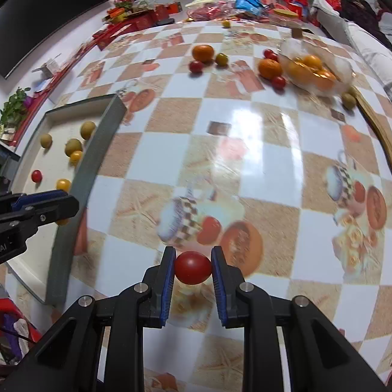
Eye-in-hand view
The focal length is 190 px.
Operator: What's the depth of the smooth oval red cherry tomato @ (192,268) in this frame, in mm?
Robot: roughly 113 millimeters
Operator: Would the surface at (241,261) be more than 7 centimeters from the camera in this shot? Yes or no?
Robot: yes
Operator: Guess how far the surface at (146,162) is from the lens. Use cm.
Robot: roughly 20.4 centimeters
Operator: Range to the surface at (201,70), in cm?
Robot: roughly 25.0 centimeters
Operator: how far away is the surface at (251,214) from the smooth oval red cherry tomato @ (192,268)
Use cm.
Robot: roughly 7.9 centimeters
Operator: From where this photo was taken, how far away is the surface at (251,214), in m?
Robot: roughly 0.164 meters
